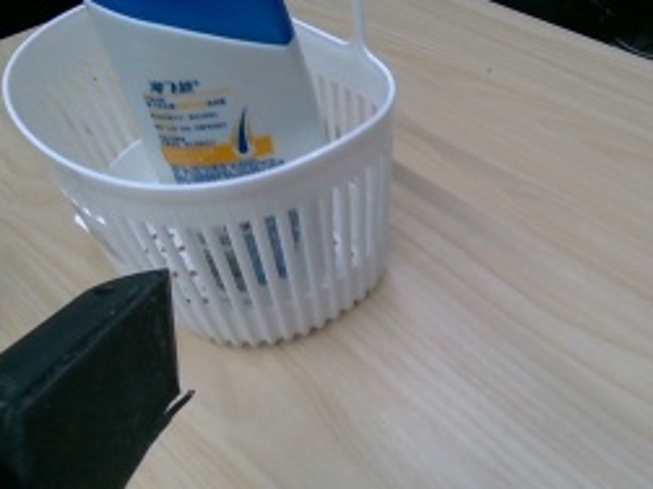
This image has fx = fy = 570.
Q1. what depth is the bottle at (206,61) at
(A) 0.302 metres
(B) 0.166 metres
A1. (B)

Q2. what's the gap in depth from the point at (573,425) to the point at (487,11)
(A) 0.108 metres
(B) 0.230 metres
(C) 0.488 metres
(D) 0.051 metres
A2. (B)

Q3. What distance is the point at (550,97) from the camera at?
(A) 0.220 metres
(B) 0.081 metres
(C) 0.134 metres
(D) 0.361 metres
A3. (D)

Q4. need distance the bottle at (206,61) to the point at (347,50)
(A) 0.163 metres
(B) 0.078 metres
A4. (B)

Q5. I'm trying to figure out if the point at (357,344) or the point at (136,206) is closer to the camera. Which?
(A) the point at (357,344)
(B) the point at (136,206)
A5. (B)

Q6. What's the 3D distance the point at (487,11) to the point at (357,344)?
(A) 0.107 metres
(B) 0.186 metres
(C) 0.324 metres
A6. (C)

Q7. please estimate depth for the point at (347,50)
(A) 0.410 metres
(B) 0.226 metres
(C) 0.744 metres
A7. (B)

